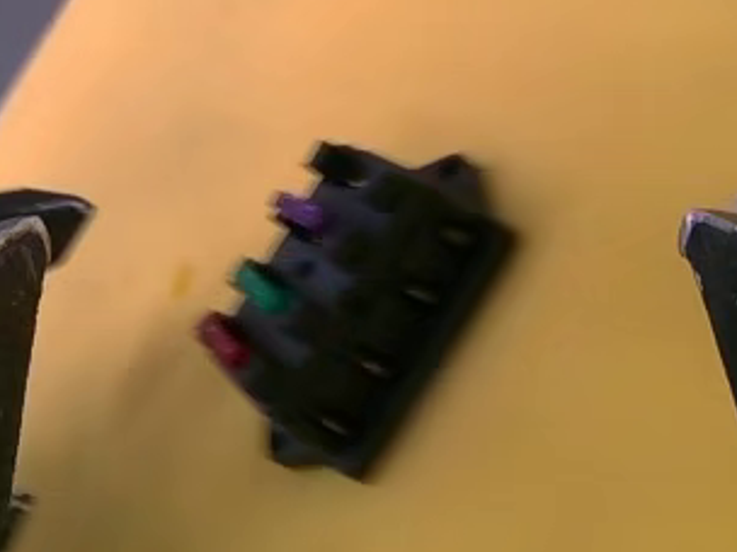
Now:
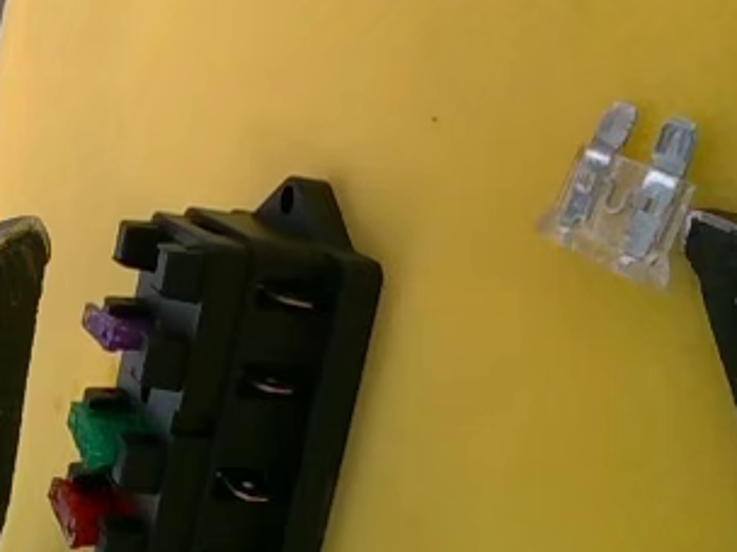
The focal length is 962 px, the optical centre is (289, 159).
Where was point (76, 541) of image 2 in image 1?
[227, 363]
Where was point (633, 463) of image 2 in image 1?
[725, 385]
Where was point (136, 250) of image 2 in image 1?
[333, 166]
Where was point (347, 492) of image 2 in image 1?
[445, 390]
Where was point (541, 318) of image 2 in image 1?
[669, 288]
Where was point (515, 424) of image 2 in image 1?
[627, 354]
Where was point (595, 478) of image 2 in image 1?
[690, 392]
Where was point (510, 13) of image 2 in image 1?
[688, 86]
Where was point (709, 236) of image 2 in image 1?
on the gripper
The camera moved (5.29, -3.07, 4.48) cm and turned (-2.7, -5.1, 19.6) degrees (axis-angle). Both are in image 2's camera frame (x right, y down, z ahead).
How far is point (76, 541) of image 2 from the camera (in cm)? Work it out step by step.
In image 1: (227, 363)
Lens distortion: small
Corrected for the turn = (227, 363) rotated by (2.7, 5.1, -19.6) degrees = (375, 312)
Shift in x = 375 - 76 = 299 px
Pixels from centre = 375 - 289 = 86 px
Depth = (focal length × move right - pixels from centre × move ahead) / shift = (962 × 5.29 - 86 × 4.48) / 299 = (5088.98 - 385.28) / 299 = 4703.7 / 299 = 15.7 cm
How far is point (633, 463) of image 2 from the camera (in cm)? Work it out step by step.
In image 1: (725, 385)
Lens distortion: small
Corrected for the turn = (725, 385) rotated by (2.7, 5.1, -19.6) degrees = (874, 168)
Shift in y = 168 - 463 = -295 px
Pixels from centre = 168 - 159 = 9 px
Depth = (focal length × move down - pixels from centre × move ahead) / shift = (962 × (-3.07) - 9 × 4.48) / (-295) = (-2953.34 - 40.32) / (-295) = -2993.66 / (-295) = 10.1 cm
